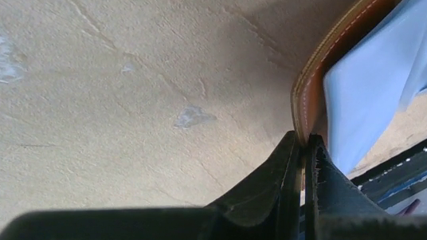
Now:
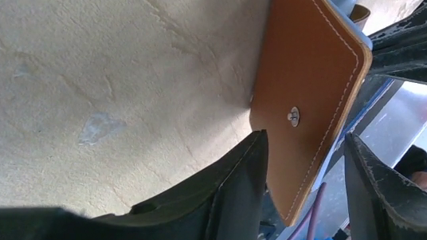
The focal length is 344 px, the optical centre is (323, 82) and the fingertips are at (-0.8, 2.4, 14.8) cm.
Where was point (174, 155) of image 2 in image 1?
[259, 147]
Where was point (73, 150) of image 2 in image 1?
[169, 130]
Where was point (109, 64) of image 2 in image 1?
[204, 70]
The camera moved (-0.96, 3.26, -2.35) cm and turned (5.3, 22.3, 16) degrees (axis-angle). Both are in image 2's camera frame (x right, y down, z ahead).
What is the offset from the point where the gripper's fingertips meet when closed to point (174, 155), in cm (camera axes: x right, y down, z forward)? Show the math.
Match in image 1: (259, 147)
Lens distortion: small
Corrected for the turn = (259, 147) rotated by (-5.3, -22.3, -16) degrees = (130, 233)
Shift in y = 233 - 155 = 78 px
Pixels from centre = 233 - 82 = 151 px
Depth = (focal length × move down - pixels from centre × move ahead) / shift = (344 × 3.26 - 151 × (-2.35)) / 78 = (1121.44 - (-354.85)) / 78 = 1476.29 / 78 = 18.9 cm
Right of the camera = (x - centre x) × depth / focal length = (174 - 323) × 18.9 / 344 = -8.2 cm
Down from the camera = (y - centre y) × depth / focal length = (155 - 82) × 18.9 / 344 = 4.0 cm
Offset = (right, down, depth) - fingertips = (-8.2, 4.0, 18.9) - (-0.8, 2.4, 14.8) = (-7.4, 1.6, 4.1) cm
Between the fingers? no
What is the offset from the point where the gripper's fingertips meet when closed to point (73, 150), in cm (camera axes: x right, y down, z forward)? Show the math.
Match in image 1: (169, 130)
Lens distortion: small
Corrected for the turn = (169, 130) rotated by (-5.3, -22.3, -16) degrees = (-10, 262)
Shift in y = 262 - 150 = 112 px
Pixels from centre = 262 - 82 = 180 px
Depth = (focal length × move down - pixels from centre × move ahead) / shift = (344 × 3.26 - 180 × (-2.35)) / 112 = (1121.44 - (-423)) / 112 = 1544.44 / 112 = 13.8 cm
Right of the camera ≈ -10.2 cm
Down from the camera ≈ 2.7 cm
Offset = (right, down, depth) - fingertips = (-10.2, 2.7, 13.8) - (-0.8, 2.4, 14.8) = (-9.4, 0.3, -1.0) cm
Between the fingers? no
